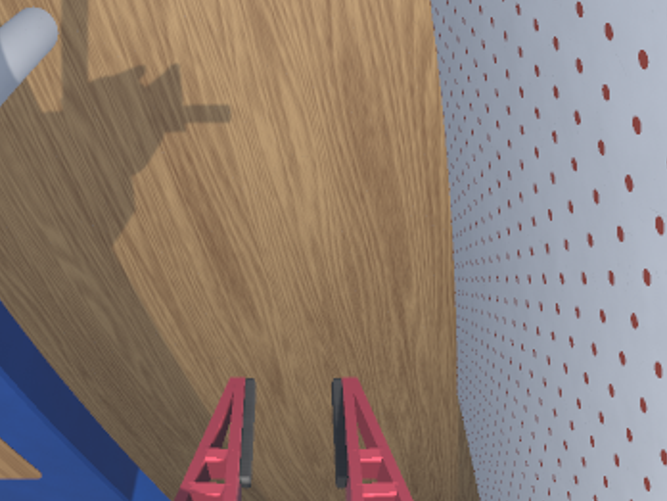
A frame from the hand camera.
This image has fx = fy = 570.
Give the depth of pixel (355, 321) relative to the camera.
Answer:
1.4 m
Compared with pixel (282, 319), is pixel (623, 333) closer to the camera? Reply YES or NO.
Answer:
YES
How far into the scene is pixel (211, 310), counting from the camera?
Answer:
1.3 m
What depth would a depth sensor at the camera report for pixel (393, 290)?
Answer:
1.3 m
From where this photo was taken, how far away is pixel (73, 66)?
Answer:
0.9 m
